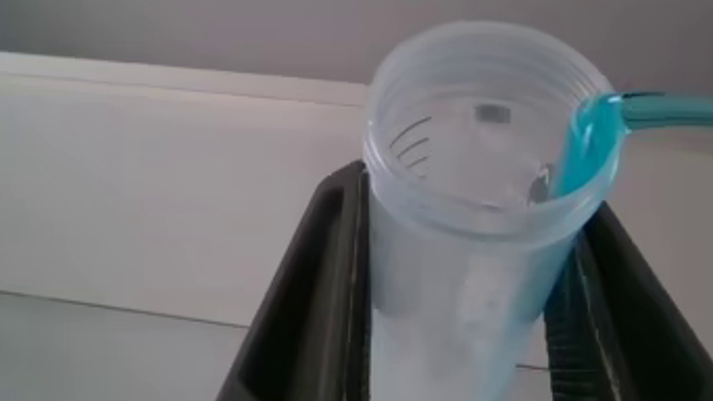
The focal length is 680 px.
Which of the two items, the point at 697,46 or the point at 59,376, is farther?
the point at 59,376

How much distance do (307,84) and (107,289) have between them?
536 millimetres

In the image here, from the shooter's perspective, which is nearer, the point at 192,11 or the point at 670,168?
the point at 670,168

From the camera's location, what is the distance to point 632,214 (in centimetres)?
81.0

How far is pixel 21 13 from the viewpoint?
116.1 centimetres

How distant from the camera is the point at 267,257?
3.314ft

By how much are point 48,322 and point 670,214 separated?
3.313 ft

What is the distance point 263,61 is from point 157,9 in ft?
0.616

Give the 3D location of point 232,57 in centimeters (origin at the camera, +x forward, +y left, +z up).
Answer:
(111.5, 20.1, 23.2)

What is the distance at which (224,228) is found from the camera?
1.001m

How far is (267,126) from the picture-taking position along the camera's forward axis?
0.885 metres

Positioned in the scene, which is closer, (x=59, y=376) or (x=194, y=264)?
(x=194, y=264)

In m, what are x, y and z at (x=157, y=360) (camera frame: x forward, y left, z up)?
(1.128, 0.329, -0.265)

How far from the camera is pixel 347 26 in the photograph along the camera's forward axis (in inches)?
41.19

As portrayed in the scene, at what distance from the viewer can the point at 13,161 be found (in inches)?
40.48

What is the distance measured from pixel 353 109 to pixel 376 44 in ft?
0.812

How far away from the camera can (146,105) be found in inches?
35.97

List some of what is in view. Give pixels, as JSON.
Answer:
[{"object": "nearly drained tube", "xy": [474, 257]}]
